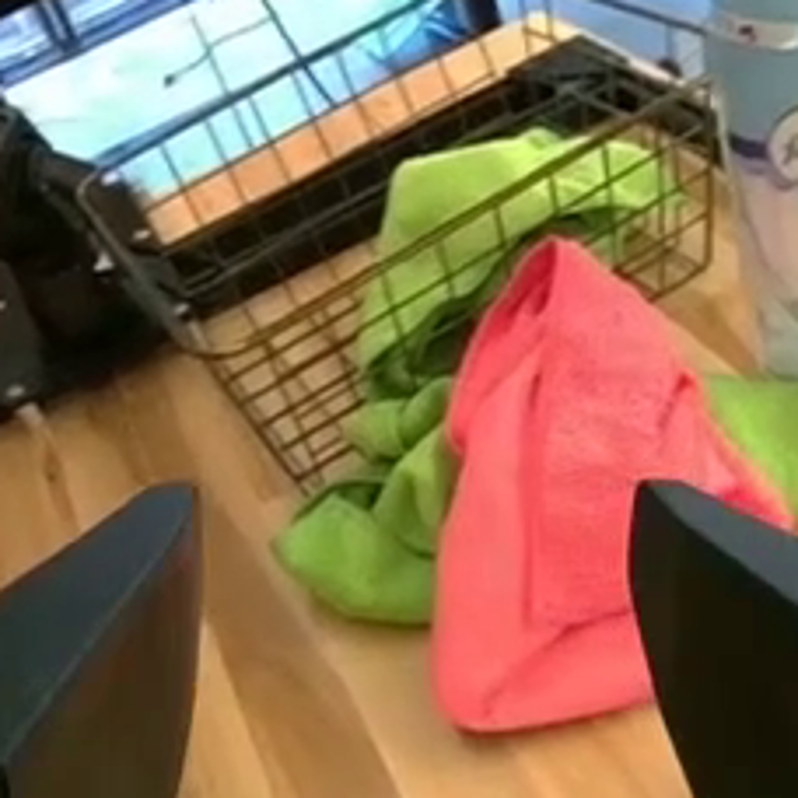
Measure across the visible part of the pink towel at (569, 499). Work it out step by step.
Physical size ≈ 15.3 cm
Edges: (434, 669), (681, 360)
Size in the image = √((681 - 434)² + (669 - 360)²) = 396 px
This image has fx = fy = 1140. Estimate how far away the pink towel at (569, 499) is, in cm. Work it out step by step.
Depth = focal length × physical size / size in the image = 1140 × 15.3 / 396 = 44.0 cm
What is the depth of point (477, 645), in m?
0.421
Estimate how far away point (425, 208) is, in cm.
55.3
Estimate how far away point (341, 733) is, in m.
0.442
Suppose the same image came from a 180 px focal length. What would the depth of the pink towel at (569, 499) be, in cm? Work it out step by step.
Depth = focal length × physical size / size in the image = 180 × 15.3 / 396 = 7.0 cm
